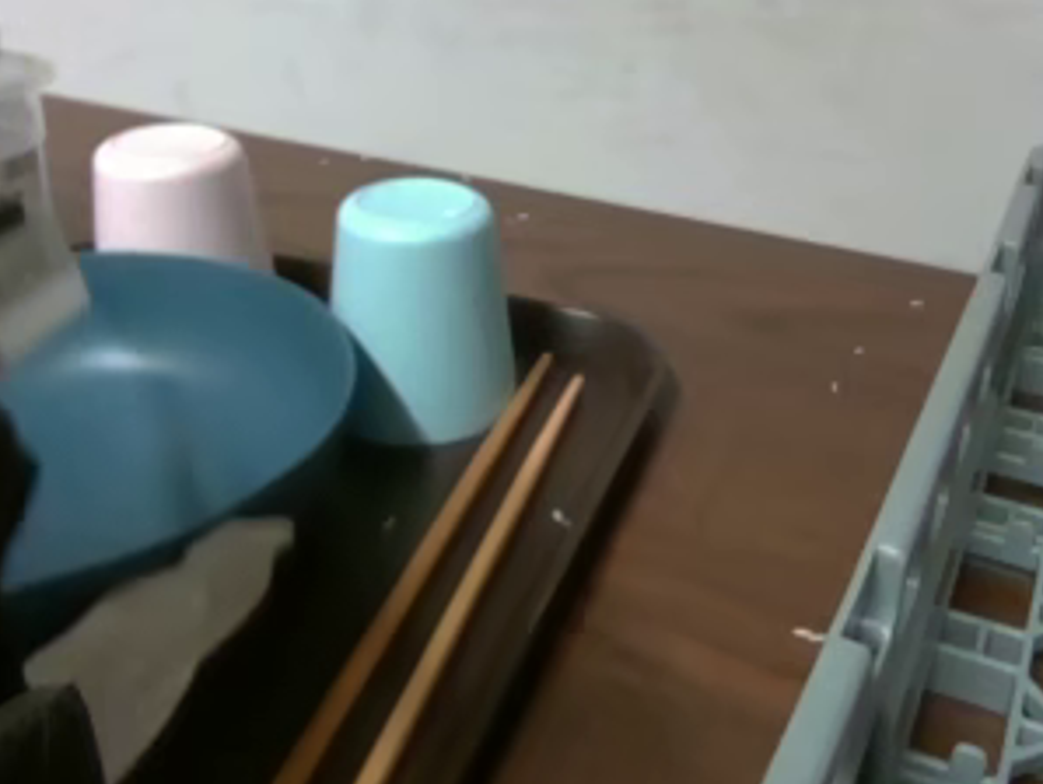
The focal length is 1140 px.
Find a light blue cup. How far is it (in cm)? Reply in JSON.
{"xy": [421, 302], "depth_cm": 40.7}
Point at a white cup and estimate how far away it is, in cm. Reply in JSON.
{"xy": [173, 173], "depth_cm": 43.9}
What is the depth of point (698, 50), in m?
0.614
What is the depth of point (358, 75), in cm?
68.9
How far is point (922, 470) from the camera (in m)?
0.265
